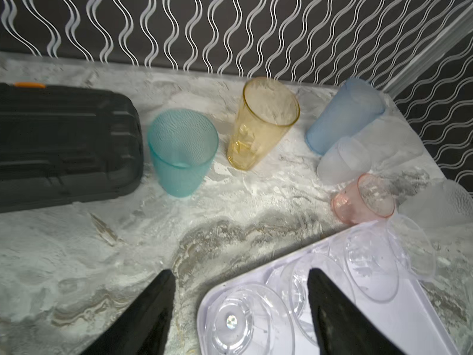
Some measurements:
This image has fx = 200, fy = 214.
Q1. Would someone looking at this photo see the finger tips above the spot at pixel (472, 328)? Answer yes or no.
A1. Yes.

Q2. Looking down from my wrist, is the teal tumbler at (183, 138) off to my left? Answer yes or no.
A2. yes

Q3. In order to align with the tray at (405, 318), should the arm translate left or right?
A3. Right!

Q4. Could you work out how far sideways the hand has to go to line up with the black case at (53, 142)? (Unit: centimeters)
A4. 21.7 centimeters to the left, roughly.

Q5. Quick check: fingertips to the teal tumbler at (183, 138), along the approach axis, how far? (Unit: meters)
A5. Approximately 0.198 meters.

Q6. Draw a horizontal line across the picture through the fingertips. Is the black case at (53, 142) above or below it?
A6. The black case at (53, 142) appears above the fingertips in the picture.

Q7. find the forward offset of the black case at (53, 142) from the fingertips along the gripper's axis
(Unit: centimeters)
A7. It's 15.2 centimeters.

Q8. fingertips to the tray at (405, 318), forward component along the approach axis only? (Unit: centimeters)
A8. Estimated 12.4 centimeters.

